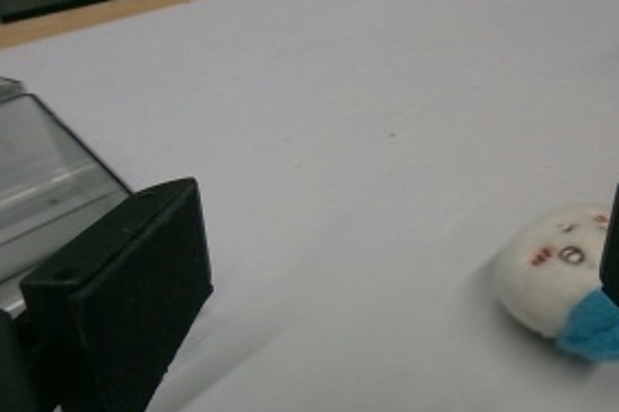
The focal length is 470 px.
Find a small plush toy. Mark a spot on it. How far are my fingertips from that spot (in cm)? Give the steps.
Where the fingertips would meet: pixel (415, 231), depth ≈ 11.2 cm
Small plush toy: pixel (548, 277), depth ≈ 16.2 cm
Forward = object depth - fingertip depth = 16.2 - 11.2 = 5.0 cm
Right of the fingertips ≈ 5.0 cm
Down from the fingertips ≈ 1.7 cm
Distance = √(forward² + right² + down²) = √(5.0² + 5.0² + 1.7²) = 7.3 cm
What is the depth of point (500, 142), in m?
0.27
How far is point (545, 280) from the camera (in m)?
0.16
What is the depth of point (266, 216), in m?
0.22
